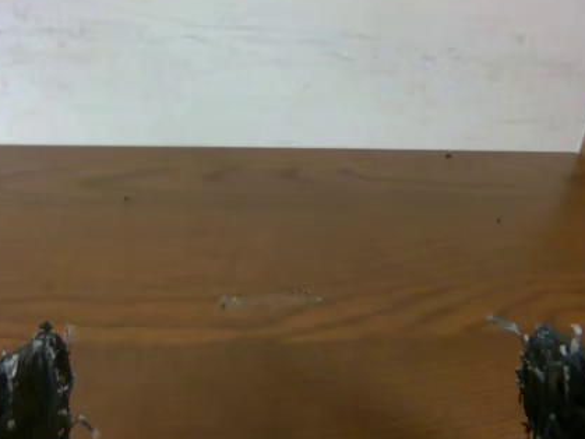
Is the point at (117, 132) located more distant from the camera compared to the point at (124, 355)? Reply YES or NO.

YES

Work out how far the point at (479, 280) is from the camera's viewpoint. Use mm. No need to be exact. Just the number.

406

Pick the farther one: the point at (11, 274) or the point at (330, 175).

point at (330, 175)

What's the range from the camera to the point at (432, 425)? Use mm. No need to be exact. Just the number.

279

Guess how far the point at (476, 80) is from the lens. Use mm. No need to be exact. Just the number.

605

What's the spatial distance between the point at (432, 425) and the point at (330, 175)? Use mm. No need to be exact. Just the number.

335

